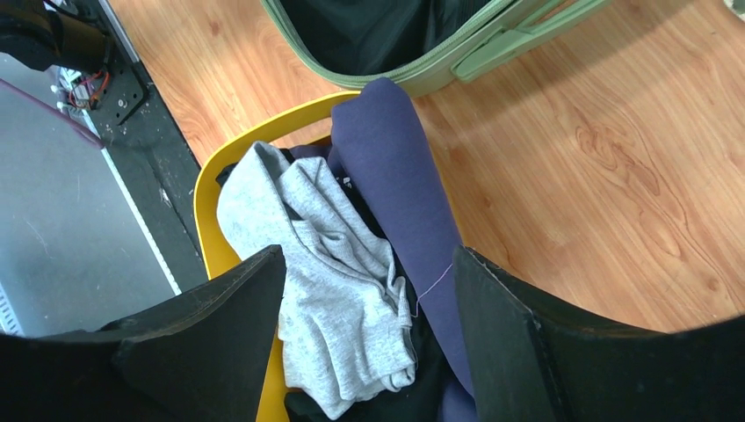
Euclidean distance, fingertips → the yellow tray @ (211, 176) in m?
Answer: approx. 0.220 metres
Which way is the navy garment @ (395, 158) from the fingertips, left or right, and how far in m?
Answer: right by 0.021 metres
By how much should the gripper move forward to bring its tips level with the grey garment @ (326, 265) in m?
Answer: approx. 0.037 metres
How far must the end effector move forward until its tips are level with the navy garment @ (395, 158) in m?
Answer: approx. 0.076 metres
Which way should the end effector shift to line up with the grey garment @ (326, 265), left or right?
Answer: left
